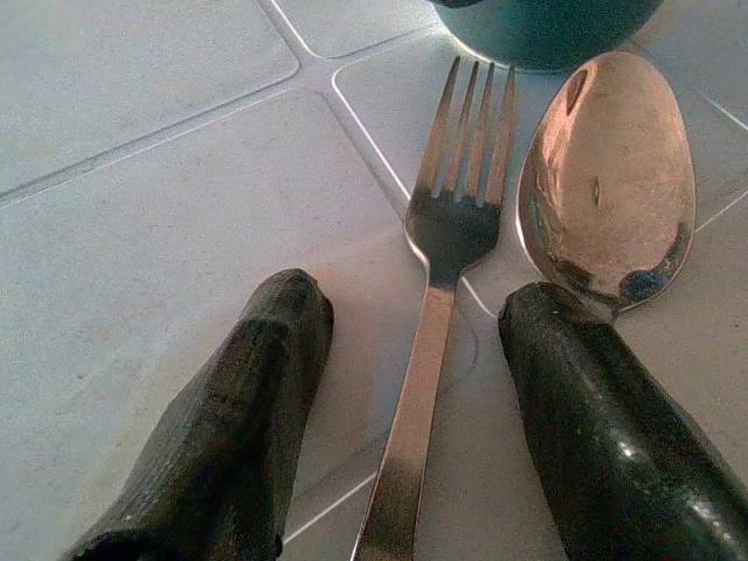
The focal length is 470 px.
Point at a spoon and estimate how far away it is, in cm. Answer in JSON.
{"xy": [608, 177], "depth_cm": 10.9}
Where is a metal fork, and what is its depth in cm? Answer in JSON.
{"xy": [437, 246], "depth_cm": 11.0}
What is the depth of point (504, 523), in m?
0.08
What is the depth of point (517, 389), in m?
0.09
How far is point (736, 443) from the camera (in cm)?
9.1
